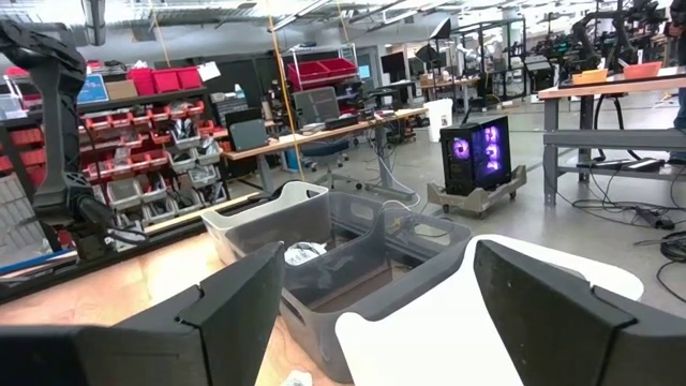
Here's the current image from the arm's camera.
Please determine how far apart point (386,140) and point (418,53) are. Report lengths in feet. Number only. 6.6
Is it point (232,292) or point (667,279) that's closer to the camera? point (232,292)
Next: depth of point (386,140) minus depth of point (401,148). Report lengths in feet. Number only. -5.1
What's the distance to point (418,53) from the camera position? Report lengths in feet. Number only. 14.1
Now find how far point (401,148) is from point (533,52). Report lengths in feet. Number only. 6.4
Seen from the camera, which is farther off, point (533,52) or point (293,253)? point (533,52)
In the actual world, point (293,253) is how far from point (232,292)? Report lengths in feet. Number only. 1.4
